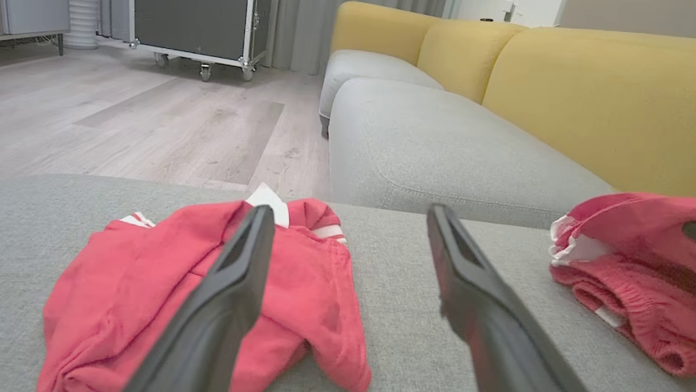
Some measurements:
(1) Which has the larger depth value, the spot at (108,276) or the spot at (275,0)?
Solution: The spot at (275,0) is further away.
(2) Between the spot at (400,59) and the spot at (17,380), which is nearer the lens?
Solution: The spot at (17,380).
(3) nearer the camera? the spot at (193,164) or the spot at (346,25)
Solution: The spot at (193,164) sits closer.
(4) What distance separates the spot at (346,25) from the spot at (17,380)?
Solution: I get 2.74 m.
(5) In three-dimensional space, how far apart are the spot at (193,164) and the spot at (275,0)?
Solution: Straight line: 2.49 m.
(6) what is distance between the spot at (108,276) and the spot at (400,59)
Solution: Roughly 2.68 m in a straight line.
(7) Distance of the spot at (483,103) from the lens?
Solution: The spot at (483,103) sits about 1.63 m away.
